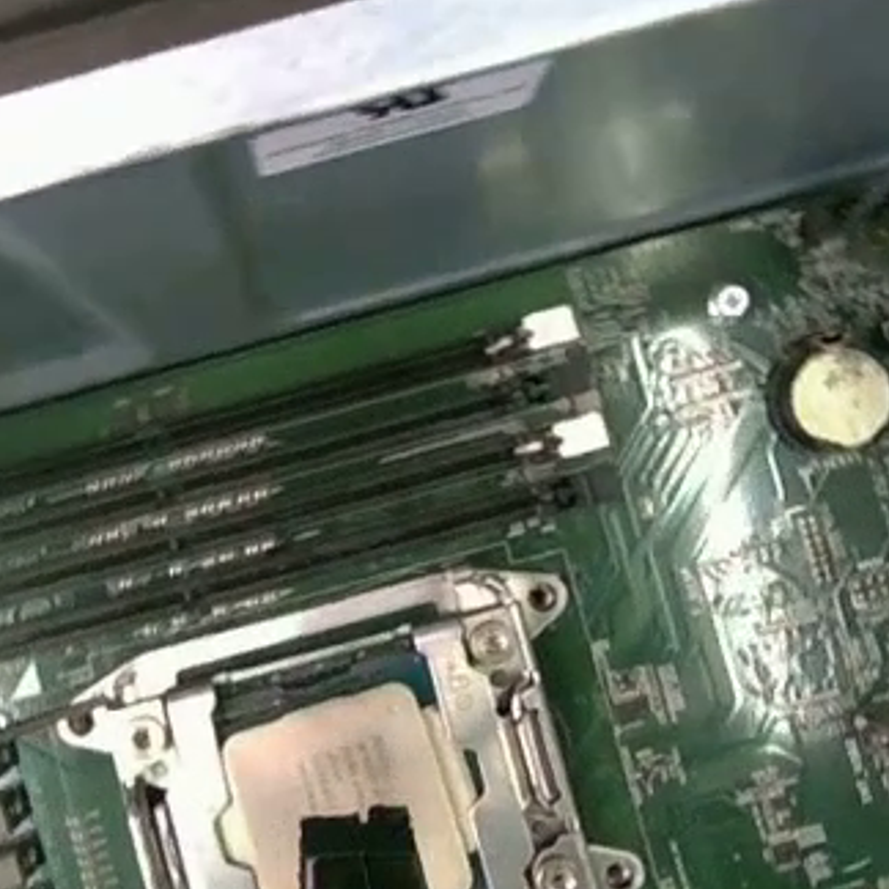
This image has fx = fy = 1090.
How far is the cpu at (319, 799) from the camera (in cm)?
20.6
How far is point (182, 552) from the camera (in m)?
0.21
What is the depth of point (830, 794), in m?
0.21
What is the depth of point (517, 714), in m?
0.21
